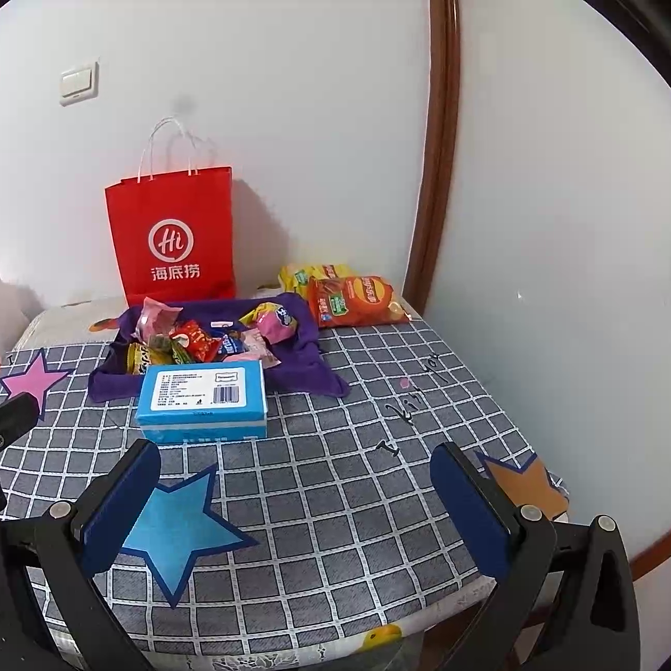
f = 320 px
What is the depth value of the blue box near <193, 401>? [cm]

35.3 cm

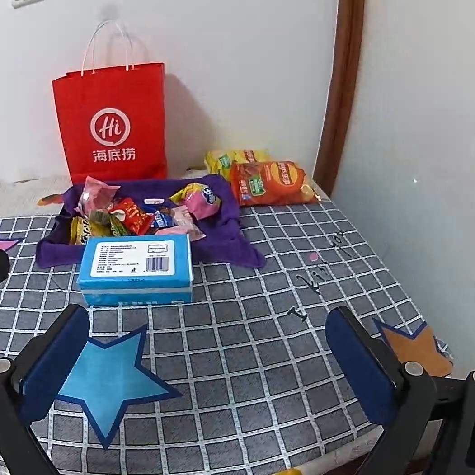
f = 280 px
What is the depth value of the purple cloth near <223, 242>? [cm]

44.1 cm

